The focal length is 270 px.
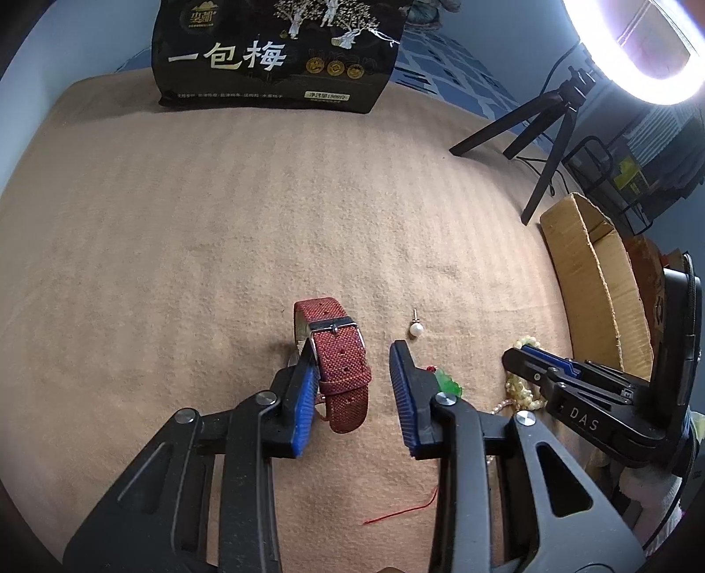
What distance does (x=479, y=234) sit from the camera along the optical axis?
0.755 ft

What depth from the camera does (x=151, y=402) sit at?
106 mm

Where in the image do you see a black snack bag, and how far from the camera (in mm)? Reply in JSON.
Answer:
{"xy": [277, 57], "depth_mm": 180}

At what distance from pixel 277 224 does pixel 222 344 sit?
0.280ft

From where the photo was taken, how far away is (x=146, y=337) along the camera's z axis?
0.119m

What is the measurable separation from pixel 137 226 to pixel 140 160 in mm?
72

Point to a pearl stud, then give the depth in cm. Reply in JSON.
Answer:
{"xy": [414, 329], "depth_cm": 16.8}

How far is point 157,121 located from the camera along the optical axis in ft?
0.585

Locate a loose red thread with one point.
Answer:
[406,511]

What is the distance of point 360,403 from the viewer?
0.328 ft

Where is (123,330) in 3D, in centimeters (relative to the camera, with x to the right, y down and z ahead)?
(-13.5, 3.1, 11.4)

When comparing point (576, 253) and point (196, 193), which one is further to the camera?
point (576, 253)

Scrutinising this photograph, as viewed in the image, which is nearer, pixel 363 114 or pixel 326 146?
pixel 326 146

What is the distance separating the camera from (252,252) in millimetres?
160

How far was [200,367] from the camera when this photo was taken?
12.4cm

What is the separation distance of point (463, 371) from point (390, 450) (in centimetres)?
7.4

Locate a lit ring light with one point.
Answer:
(635, 39)

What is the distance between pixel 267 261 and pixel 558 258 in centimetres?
29.9

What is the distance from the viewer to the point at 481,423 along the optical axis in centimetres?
6.8

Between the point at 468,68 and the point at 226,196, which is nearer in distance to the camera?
the point at 226,196

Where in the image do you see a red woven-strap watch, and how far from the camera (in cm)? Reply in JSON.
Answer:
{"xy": [336, 366], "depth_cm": 9.6}

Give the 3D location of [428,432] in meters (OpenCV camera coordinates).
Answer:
(0.021, 0.044, 0.066)
